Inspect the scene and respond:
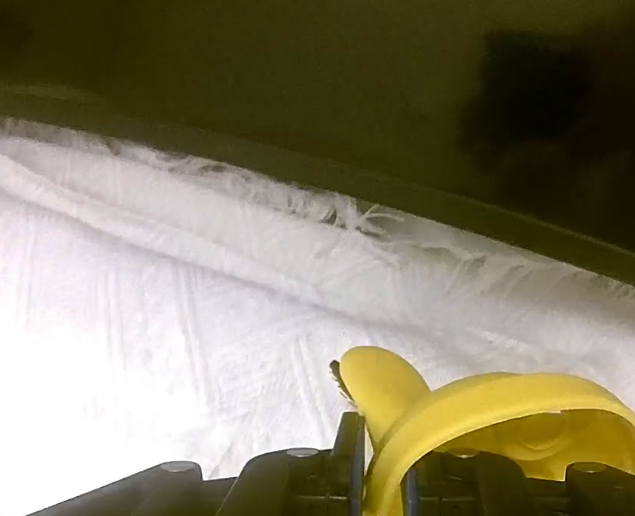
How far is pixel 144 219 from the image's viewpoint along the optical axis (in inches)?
12.38

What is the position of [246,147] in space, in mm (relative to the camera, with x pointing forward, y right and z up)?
(313, -39, 61)

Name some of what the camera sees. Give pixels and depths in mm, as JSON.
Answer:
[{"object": "white textured cloth", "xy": [70, 280], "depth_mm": 260}, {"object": "black monitor", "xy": [375, 13], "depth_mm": 262}, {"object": "soft yellow funnel", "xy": [498, 411], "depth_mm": 110}]

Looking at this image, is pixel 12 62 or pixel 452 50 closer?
pixel 452 50

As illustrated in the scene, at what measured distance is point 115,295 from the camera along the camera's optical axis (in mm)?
257

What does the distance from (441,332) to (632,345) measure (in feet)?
0.47

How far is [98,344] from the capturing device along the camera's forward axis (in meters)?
0.23

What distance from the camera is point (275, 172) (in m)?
0.32

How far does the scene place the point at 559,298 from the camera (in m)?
0.33

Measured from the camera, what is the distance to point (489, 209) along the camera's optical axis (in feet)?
0.93

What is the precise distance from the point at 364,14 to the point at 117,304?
0.587 ft

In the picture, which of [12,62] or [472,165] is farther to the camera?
[12,62]

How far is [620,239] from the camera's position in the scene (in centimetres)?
26.5

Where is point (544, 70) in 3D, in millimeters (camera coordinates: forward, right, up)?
(247, 104, 90)

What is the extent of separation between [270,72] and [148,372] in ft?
0.53

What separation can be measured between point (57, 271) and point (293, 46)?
6.35 inches

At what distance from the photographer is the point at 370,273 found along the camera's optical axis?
1.013 feet

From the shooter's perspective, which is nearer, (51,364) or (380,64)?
(51,364)
